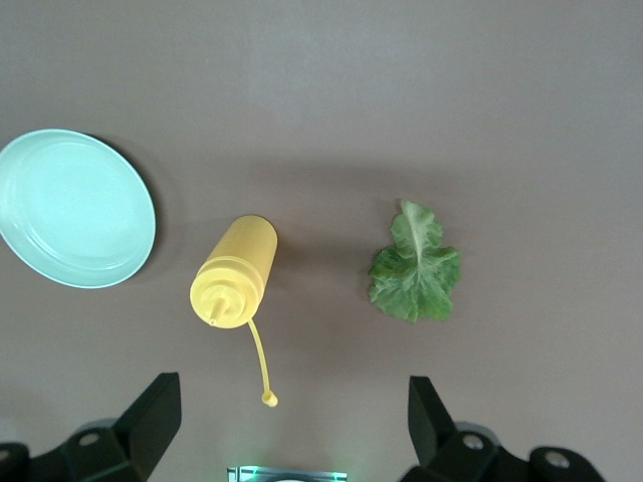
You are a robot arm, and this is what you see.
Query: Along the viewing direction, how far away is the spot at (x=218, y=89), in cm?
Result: 43.7
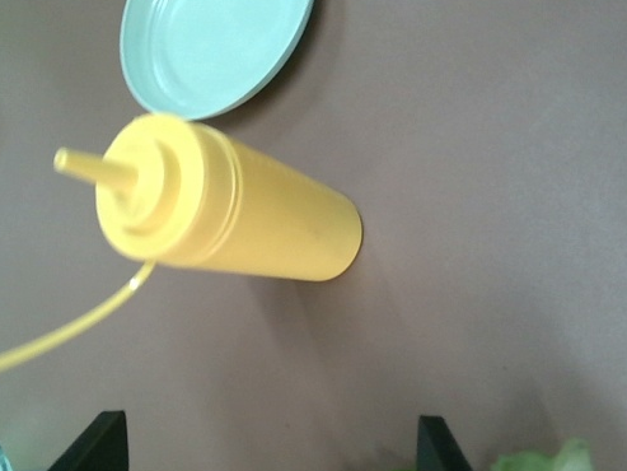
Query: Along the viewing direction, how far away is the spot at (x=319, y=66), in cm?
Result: 36.7
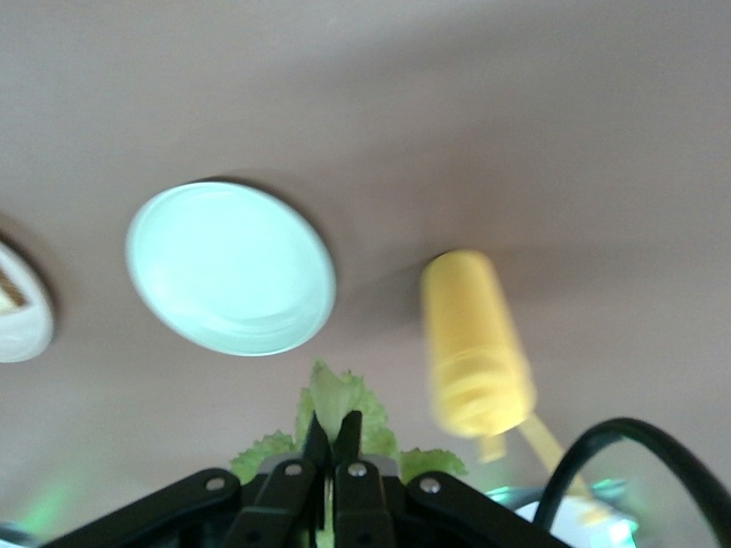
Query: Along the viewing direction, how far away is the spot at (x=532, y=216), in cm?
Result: 39.1
